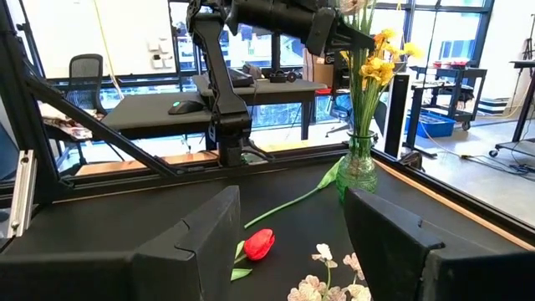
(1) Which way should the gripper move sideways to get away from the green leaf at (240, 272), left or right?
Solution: right
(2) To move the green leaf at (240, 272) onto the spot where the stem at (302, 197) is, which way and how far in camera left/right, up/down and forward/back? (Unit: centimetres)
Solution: 9.6 right, then 6.5 up, then 17.4 forward
